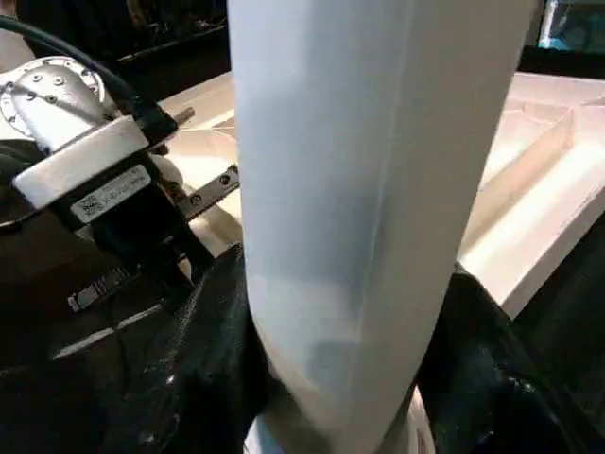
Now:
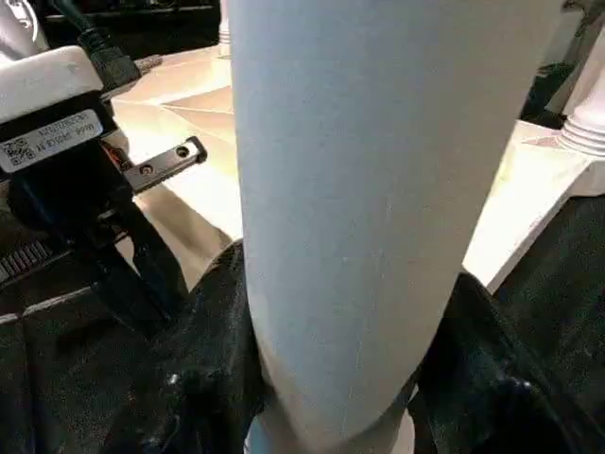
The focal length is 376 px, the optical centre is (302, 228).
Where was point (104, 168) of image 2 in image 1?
[160, 204]
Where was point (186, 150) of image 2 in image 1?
[228, 178]
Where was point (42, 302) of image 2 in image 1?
[131, 317]
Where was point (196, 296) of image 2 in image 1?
on the gripper
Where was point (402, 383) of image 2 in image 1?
on the gripper
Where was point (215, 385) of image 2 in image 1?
on the gripper
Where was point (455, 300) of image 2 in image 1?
on the gripper
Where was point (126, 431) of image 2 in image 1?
on the gripper
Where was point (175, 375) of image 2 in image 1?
on the gripper
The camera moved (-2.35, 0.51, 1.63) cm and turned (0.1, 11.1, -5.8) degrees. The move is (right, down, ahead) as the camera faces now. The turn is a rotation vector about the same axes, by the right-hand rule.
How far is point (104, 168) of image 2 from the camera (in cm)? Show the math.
In image 1: (160, 204)
Lens distortion: small
Without the rotation = (160, 204) rotated by (-0.1, -11.1, 5.8) degrees = (73, 183)
Disparity in x = 73 - 104 = -31 px
Pixels from centre = 73 - 302 = -229 px
Depth = (focal length · move right - pixels from centre · move ahead) / disparity = (376 · (-2.35) - (-229) · 1.63) / (-31) = (-883.6 - (-373.27)) / (-31) = -510.33 / (-31) = 16.5 cm
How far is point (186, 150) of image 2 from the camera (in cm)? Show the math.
In image 1: (228, 178)
Lens distortion: small
Without the rotation = (228, 178) rotated by (-0.1, -11.1, 5.8) degrees = (154, 164)
Disparity in x = 154 - 186 = -32 px
Pixels from centre = 154 - 302 = -148 px
Depth = (focal length · move right - pixels from centre · move ahead) / disparity = (376 · (-2.35) - (-148) · 1.63) / (-32) = (-883.6 - (-241.24)) / (-32) = -642.36 / (-32) = 20.1 cm
